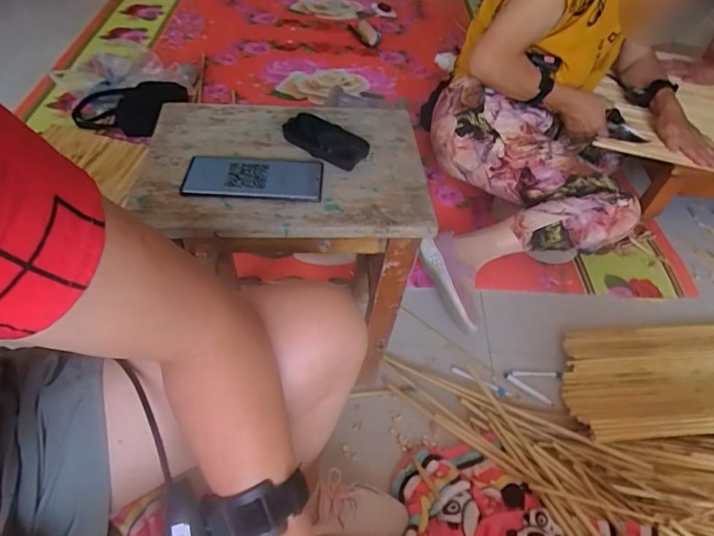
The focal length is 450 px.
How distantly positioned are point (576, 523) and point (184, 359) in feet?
2.26

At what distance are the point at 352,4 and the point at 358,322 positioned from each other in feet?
6.37

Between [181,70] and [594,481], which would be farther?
[181,70]

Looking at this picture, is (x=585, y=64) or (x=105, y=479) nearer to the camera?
(x=105, y=479)

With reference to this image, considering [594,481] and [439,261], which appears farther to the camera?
[439,261]

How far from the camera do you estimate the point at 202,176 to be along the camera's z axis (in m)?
0.54

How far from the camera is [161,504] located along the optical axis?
0.67 metres

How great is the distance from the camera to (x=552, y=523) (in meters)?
0.70

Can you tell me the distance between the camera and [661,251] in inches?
45.58

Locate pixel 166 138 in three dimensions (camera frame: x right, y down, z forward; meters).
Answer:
(-0.249, -0.169, 0.592)

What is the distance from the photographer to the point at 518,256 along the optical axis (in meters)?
1.10

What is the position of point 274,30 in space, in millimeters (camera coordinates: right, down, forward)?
(-305, -881, 1680)

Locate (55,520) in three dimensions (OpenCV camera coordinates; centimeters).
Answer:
(-25.4, 21.3, 38.2)

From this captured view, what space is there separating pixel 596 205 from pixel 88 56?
1.47 m

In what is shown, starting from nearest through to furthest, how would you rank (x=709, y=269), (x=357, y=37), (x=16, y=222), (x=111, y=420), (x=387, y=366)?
(x=16, y=222), (x=111, y=420), (x=387, y=366), (x=709, y=269), (x=357, y=37)

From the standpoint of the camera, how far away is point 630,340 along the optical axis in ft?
3.09

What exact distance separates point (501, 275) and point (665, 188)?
42.3 centimetres

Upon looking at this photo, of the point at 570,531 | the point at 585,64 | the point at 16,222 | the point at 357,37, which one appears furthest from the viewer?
the point at 357,37

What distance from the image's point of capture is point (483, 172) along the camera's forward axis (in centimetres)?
108.1

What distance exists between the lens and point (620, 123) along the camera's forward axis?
1049 millimetres

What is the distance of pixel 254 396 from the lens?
0.32 metres

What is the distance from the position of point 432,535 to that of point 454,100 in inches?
35.30

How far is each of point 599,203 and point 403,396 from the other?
22.87 inches
